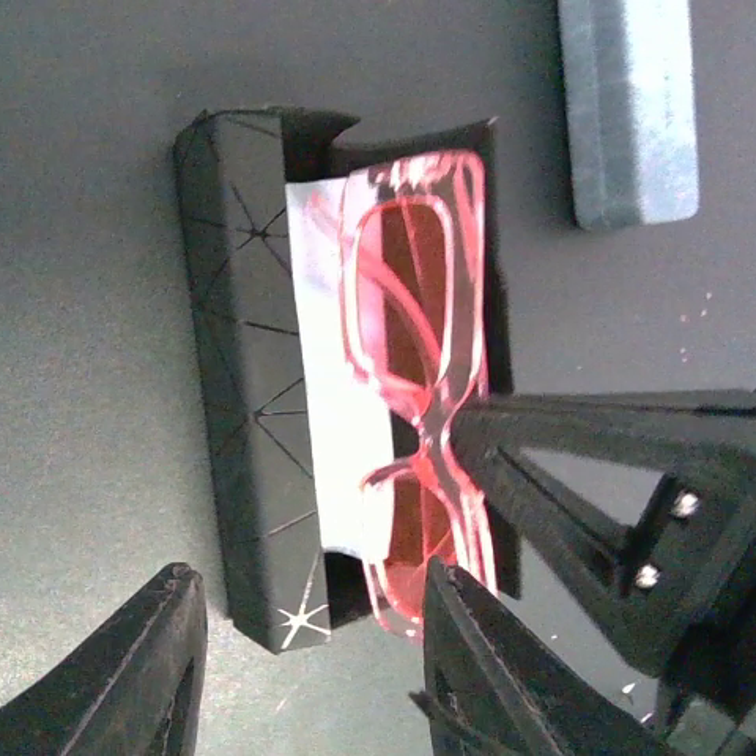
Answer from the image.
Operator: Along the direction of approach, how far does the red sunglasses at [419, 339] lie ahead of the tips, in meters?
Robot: 0.09
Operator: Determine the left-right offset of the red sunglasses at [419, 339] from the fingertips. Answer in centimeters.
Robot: 3 right
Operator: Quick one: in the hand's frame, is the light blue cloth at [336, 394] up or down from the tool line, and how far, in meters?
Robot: 0.02 down
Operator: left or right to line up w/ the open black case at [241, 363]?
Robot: left
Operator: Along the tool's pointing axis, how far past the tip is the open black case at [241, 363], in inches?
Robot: 4
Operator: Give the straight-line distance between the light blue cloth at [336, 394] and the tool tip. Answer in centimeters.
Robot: 12
